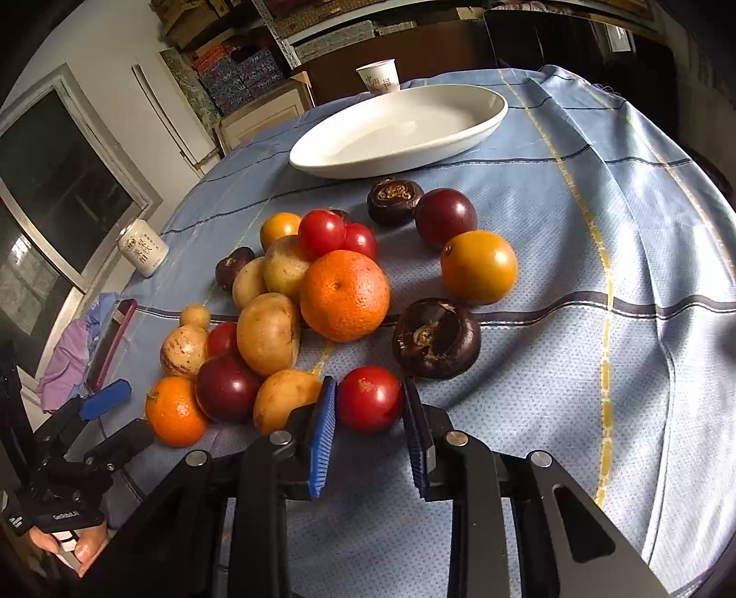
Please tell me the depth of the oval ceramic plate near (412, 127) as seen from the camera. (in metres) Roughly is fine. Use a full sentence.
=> Relative to the camera, the oval ceramic plate near (412, 127) sits at a depth of 0.29 m.
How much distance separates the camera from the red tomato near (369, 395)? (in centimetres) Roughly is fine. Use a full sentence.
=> The distance between the lens and the red tomato near (369, 395) is 11 cm.
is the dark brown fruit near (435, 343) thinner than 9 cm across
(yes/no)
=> yes
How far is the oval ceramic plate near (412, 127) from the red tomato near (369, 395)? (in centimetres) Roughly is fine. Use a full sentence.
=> Measured in 3D, the distance from the oval ceramic plate near (412, 127) to the red tomato near (369, 395) is 33 cm.
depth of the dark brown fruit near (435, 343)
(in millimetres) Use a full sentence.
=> The distance from the camera to the dark brown fruit near (435, 343) is 118 mm.
